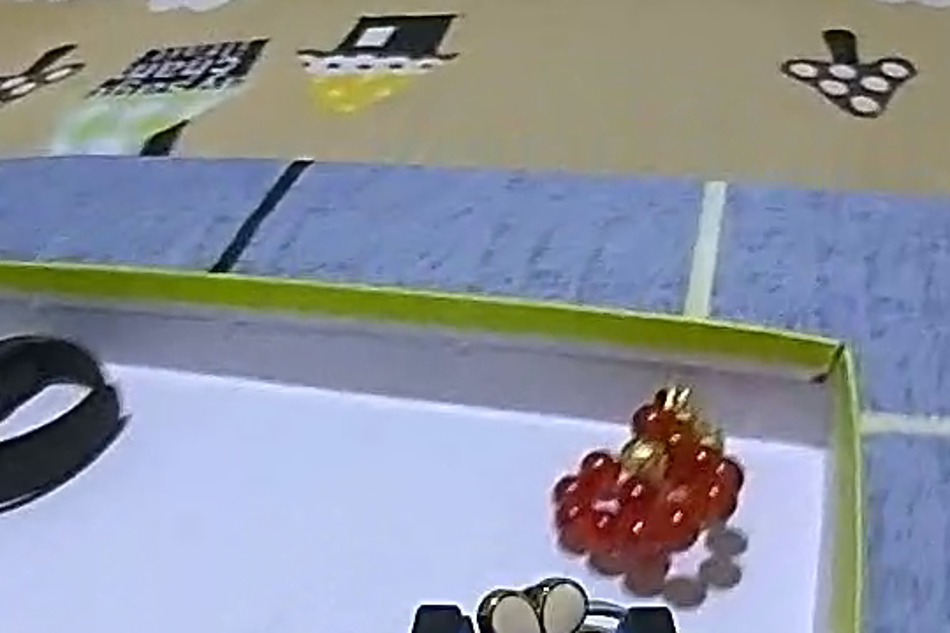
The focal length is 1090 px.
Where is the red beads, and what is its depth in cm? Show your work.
Pixel: (651, 503)
Opposite edges: (581, 557), (715, 432)
Size in the image = √((715 − 581)² + (557 − 432)²) = 183 px
Real size ≈ 4.1 cm
Depth = focal length × real size ÷ size in the image = 1090 × 4.1 ÷ 183 = 24.4 cm
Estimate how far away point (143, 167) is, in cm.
41.1
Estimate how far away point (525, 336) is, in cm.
27.4
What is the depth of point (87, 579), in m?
0.244
